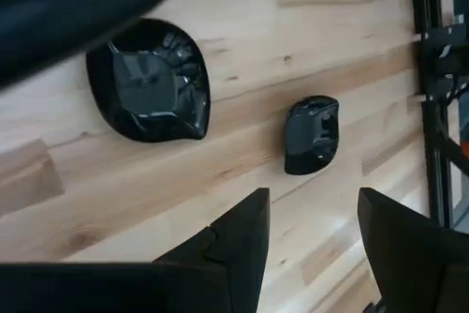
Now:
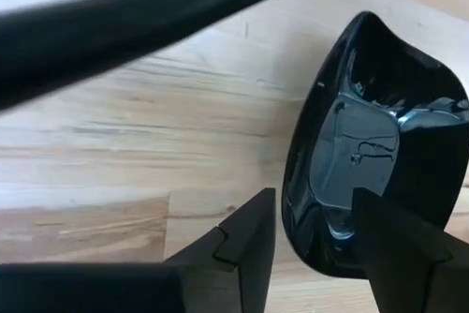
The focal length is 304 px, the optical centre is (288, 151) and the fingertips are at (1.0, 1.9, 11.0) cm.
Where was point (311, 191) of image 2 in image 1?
[119, 103]
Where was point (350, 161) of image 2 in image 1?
[141, 85]
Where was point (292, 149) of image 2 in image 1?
[96, 91]
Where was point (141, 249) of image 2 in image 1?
[40, 170]
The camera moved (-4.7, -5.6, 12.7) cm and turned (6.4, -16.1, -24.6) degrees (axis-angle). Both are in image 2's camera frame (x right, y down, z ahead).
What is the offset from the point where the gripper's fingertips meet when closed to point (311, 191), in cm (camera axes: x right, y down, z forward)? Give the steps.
Same point in image 1: (119, 103)
Lens distortion: small
With the camera's turn undone = (119, 103) rotated by (-6.4, 16.1, 24.6) degrees = (241, 98)
Shift in y = 98 − 191 = -93 px
Pixels from centre = 98 − 151 = -53 px
Depth = (focal length × move down − pixels from centre × move ahead) / shift = (304 × (-5.6) − (-53) × 12.7) / (-93) = (-1702.4 − (-673.1)) / (-93) = -1029.3 / (-93) = 11.1 cm
Right of the camera = (x − centre x) × depth / focal length = (311 − 288) × 11.1 / 304 = 0.8 cm
Down from the camera = (y − centre y) × depth / focal length = (191 − 151) × 11.1 / 304 = 1.5 cm
From the fingertips = (right, down, depth) − fingertips = (0.8, 1.5, 11.1) − (1.0, 1.9, 11.0) = (-0.2, -0.4, 0.1) cm
Between the fingers? yes
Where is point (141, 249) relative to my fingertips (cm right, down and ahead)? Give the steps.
Same point in image 1: (40, 170)
Lens distortion: small
With the camera's turn undone = (40, 170) rotated by (-6.4, 16.1, 24.6) degrees = (162, 126)
Shift in y = 126 − 249 = -123 px
Pixels from centre = 126 − 151 = -25 px
Depth = (focal length × move down − pixels from centre × move ahead) / shift = (304 × (-5.6) − (-25) × 12.7) / (-123) = (-1702.4 − (-317.5)) / (-123) = -1384.9 / (-123) = 11.3 cm
Right of the camera = (x − centre x) × depth / focal length = (141 − 288) × 11.3 / 304 = -5.5 cm
Down from the camera = (y − centre y) × depth / focal length = (249 − 151) × 11.3 / 304 = 3.6 cm
From the fingertips = (right, down, depth) − fingertips = (-5.5, 3.6, 11.3) − (1.0, 1.9, 11.0) = (-6.5, 1.7, 0.3) cm
Between the fingers? no
